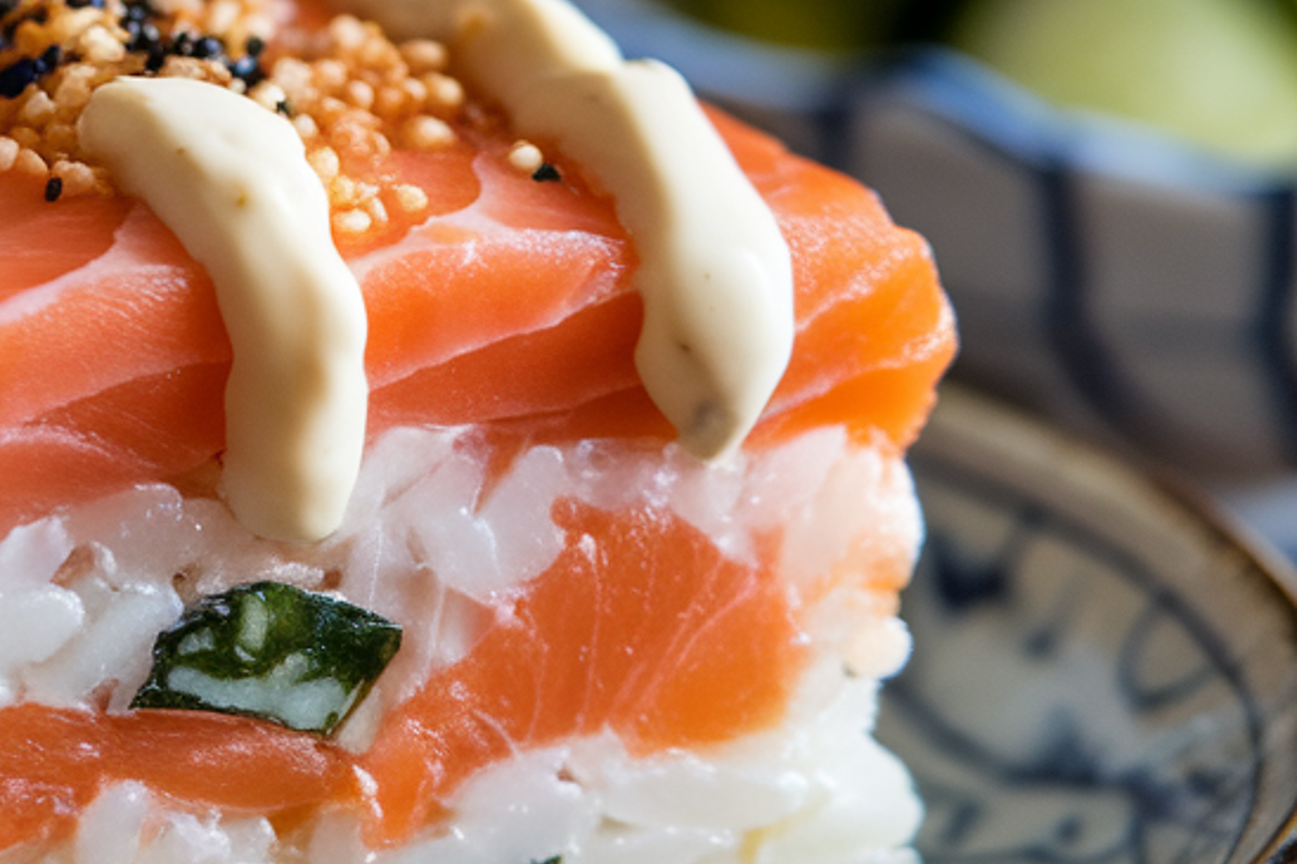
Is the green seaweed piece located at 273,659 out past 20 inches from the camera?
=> No.
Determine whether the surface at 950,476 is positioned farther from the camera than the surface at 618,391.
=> Yes.
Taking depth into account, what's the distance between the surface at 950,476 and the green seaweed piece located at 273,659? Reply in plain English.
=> I'd say 2.5 inches.
